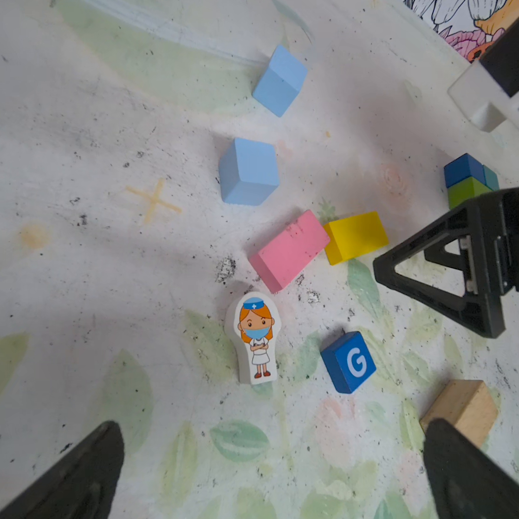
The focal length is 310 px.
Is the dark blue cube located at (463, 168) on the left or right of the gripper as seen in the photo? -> right
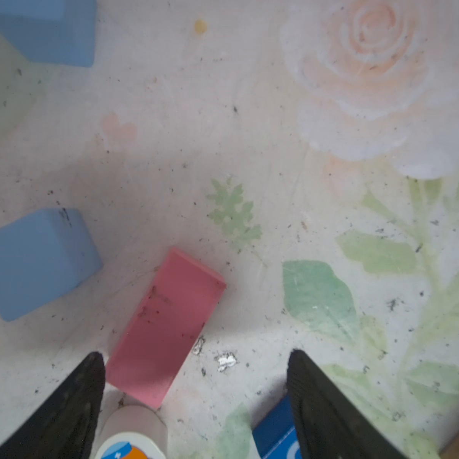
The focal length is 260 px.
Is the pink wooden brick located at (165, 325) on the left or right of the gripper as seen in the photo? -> left
